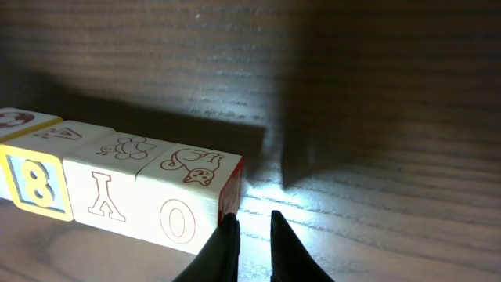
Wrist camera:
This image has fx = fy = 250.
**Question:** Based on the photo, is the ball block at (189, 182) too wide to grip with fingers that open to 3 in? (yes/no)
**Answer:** no

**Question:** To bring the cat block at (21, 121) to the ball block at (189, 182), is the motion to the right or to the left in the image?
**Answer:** right

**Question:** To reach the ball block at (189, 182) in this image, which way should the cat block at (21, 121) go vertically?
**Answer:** down

